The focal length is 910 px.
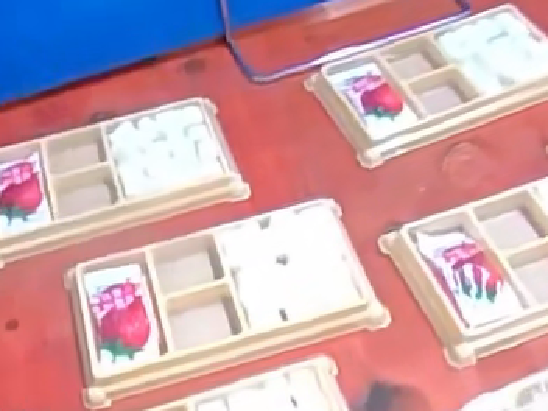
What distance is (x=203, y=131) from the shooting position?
19.51 inches

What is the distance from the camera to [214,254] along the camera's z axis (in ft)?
1.482

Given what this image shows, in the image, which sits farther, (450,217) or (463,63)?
(463,63)

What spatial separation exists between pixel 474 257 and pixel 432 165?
0.258 ft

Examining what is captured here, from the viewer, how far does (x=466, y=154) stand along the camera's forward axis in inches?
19.23

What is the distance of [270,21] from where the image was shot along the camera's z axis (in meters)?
0.578

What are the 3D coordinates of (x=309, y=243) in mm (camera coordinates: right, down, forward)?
(17, 18, 437)

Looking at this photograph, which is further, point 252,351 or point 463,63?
point 463,63

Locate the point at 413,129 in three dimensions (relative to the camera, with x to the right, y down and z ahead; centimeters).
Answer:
(7.5, -4.1, 49.3)

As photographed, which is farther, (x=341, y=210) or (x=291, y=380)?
(x=341, y=210)

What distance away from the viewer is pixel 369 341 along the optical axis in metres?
0.410

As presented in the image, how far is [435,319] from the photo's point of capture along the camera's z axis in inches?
16.15

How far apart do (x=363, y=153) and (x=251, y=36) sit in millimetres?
132

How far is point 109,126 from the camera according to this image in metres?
0.507

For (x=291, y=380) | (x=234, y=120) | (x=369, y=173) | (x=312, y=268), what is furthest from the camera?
(x=234, y=120)

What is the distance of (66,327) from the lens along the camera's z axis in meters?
0.429

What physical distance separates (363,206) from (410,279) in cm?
5.6

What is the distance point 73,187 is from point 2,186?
3.7cm

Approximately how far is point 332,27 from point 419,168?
5.25 inches

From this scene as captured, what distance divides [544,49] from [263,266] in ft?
0.738

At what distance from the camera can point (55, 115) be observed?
1.753 feet

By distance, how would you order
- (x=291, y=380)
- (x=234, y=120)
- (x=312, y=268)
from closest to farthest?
1. (x=291, y=380)
2. (x=312, y=268)
3. (x=234, y=120)

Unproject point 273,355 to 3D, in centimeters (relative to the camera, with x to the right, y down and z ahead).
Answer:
(0.0, 6.7, 40.3)
